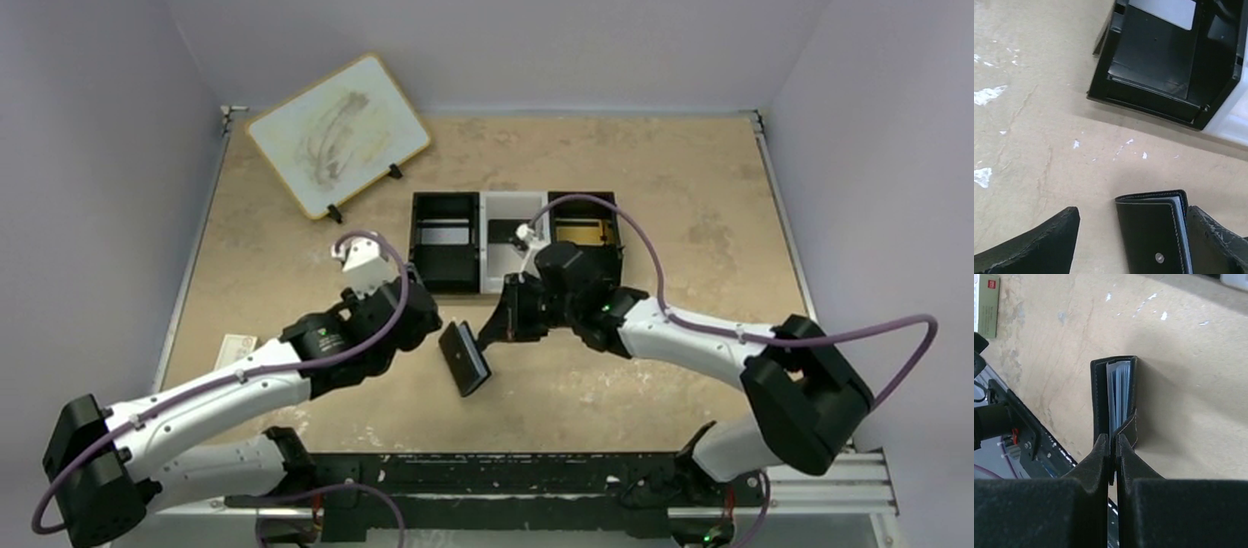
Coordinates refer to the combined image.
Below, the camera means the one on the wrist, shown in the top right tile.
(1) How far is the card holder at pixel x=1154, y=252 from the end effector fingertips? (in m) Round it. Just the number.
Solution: 0.10
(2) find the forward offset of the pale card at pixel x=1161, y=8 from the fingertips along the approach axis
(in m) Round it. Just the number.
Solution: 0.24
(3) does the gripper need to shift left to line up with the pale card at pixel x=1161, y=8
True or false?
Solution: False
